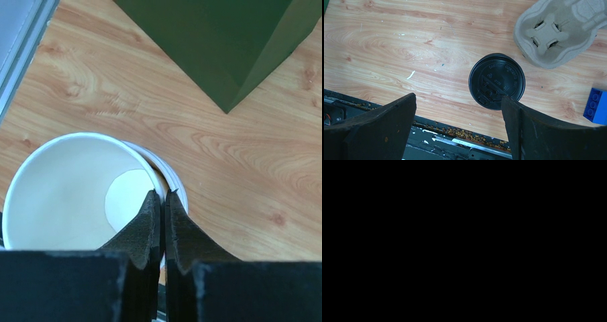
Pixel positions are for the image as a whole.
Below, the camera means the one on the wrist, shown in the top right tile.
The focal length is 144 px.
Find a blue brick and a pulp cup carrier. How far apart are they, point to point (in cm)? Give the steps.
Blue brick: pixel (596, 105), depth ≈ 27.5 cm
Pulp cup carrier: pixel (557, 30), depth ≈ 25.6 cm
Gap in the image plane ≈ 16.3 cm
Depth gap = 27.5 − 25.6 = 1.9 cm
Total distance = √(gap in the image plane² + depth gap²) = √(16.3² + 1.9²) = 16.4 cm
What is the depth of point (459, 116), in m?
0.371
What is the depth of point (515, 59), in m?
0.318
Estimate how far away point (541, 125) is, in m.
0.070
